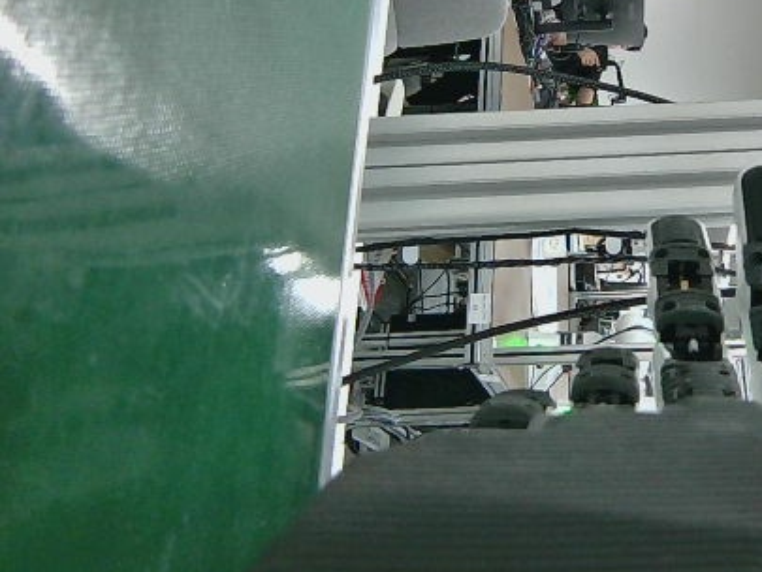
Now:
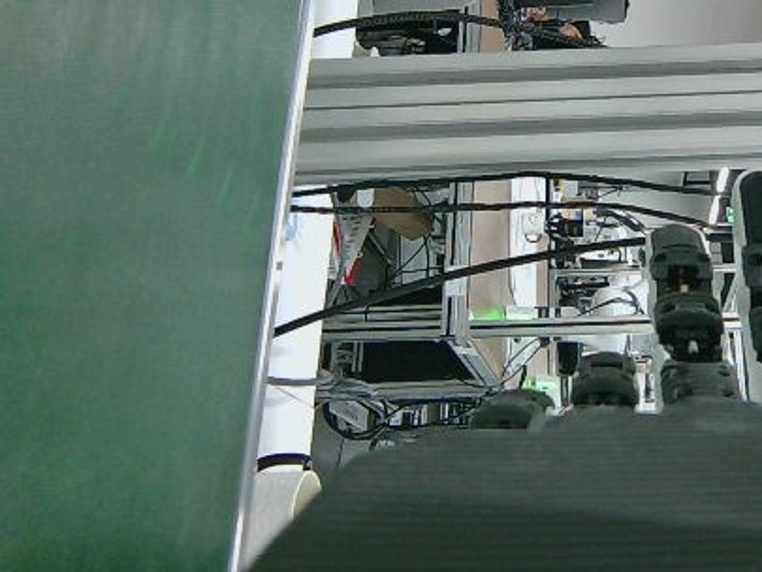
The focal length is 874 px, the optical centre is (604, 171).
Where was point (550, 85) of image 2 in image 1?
[585, 142]
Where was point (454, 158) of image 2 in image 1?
[491, 217]
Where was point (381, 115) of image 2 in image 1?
[418, 174]
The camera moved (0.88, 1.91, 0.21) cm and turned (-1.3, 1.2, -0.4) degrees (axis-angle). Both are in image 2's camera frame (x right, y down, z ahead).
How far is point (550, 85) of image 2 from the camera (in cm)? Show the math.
Match in image 1: (585, 142)
Lens distortion: small
Corrected for the turn = (585, 142) rotated by (1.3, -1.2, 0.4) degrees = (567, 122)
Shift in y = 122 - 85 = 37 px
Pixels from centre = 122 - 171 = -49 px
Depth = (focal length * move down - pixels from centre * move ahead) / shift = (874 * 1.91 - (-49) * 0.21) / 37 = (1669.34 - (-10.29)) / 37 = 1679.63 / 37 = 45.4 cm
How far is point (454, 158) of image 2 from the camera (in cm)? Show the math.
Match in image 1: (491, 217)
Lens distortion: small
Corrected for the turn = (491, 217) rotated by (1.3, -1.2, 0.4) degrees = (472, 196)
Shift in y = 196 - 158 = 38 px
Pixels from centre = 196 - 171 = 25 px
Depth = (focal length * move down - pixels from centre * move ahead) / shift = (874 * 1.91 - 25 * 0.21) / 38 = (1669.34 - 5.25) / 38 = 1664.09 / 38 = 43.8 cm
